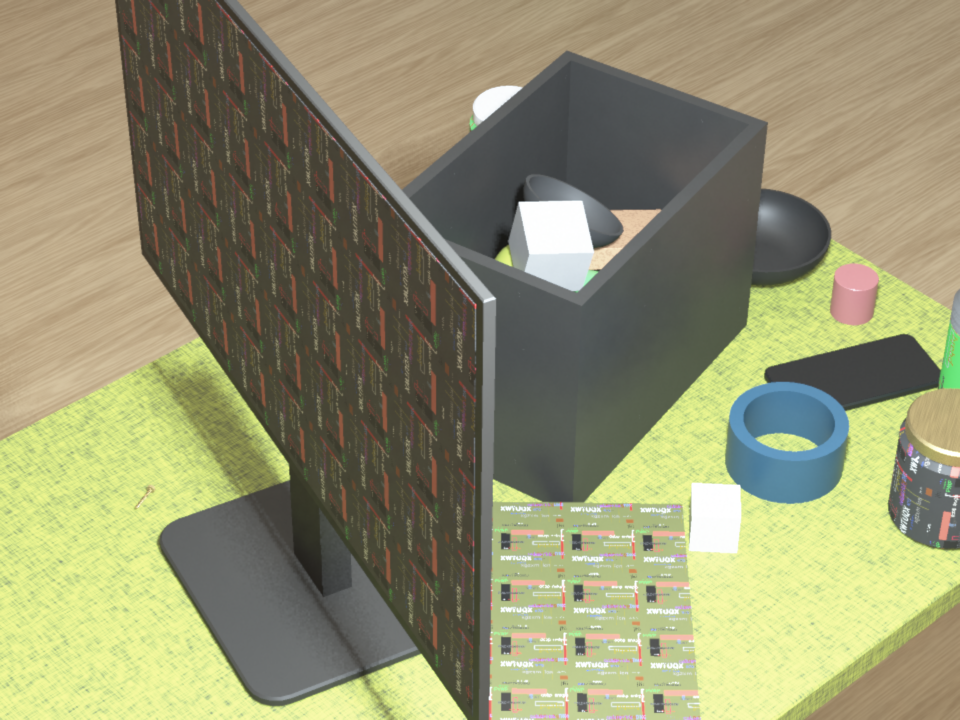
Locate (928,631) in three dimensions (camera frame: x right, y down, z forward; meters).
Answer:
(0.537, 0.325, 2.815)

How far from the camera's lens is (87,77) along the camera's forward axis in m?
3.725

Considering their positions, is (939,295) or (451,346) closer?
(451,346)

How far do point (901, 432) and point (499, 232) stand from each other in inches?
15.87

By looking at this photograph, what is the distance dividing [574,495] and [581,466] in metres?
0.027

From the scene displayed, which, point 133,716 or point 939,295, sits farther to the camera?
point 939,295

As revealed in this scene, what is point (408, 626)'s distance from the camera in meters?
1.644

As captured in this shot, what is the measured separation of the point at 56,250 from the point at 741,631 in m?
1.784

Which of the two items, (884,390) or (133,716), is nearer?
(133,716)

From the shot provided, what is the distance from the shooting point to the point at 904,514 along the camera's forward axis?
1.900m

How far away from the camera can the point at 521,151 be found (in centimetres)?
203.9

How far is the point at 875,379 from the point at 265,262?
0.628 m

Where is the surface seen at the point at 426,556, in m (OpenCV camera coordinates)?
(-0.036, 0.131, 1.563)

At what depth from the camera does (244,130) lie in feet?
5.365

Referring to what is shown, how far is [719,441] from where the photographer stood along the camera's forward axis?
6.574 ft

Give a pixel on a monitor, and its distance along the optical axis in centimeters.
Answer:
[316, 367], 165.1 centimeters

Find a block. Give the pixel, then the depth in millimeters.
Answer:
(714, 518), 1877 millimeters

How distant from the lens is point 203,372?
2.068 meters

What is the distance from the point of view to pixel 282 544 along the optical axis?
6.198 feet
